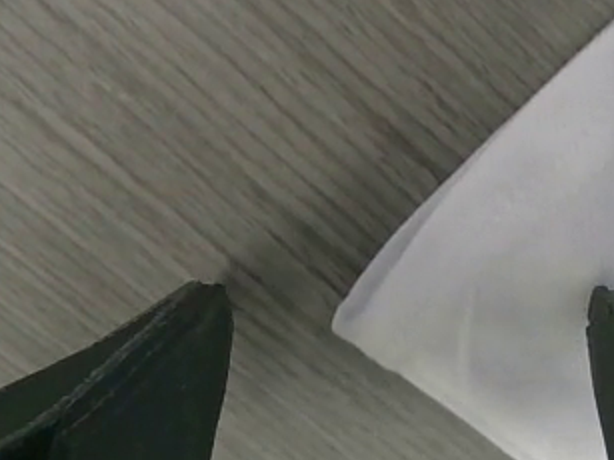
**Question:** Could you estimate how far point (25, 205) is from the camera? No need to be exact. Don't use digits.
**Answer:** six inches

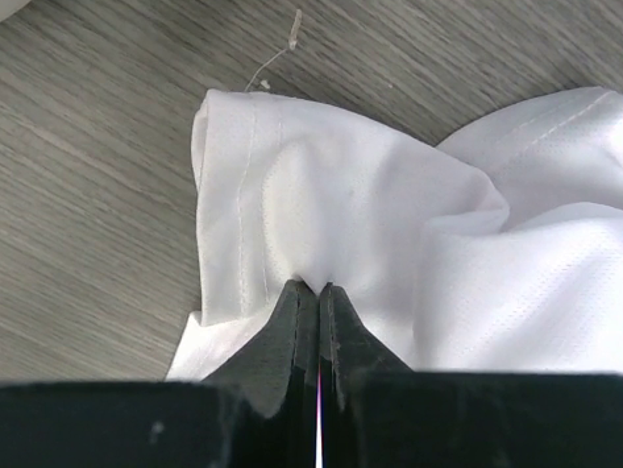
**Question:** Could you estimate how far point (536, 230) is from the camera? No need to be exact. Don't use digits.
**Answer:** six inches

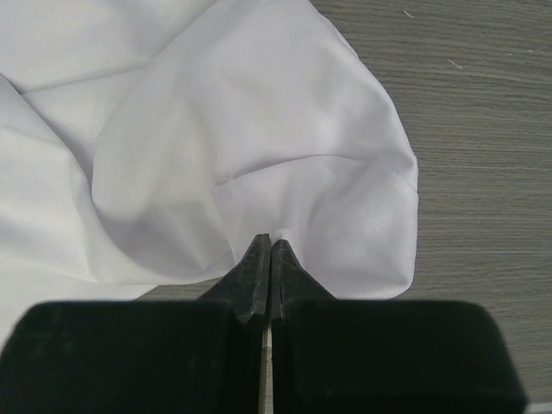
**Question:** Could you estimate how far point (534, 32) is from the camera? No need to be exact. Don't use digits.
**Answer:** nine inches

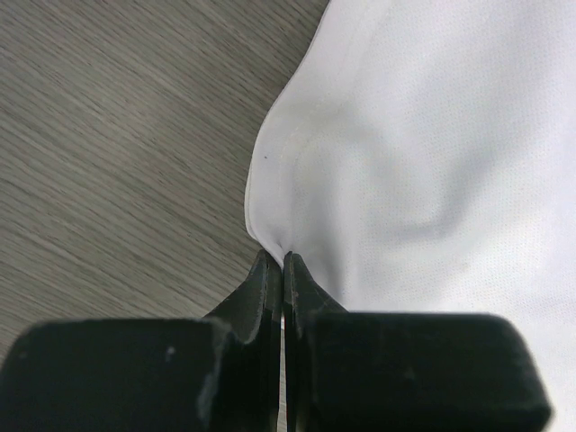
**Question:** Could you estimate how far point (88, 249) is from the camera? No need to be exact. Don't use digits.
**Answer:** six inches

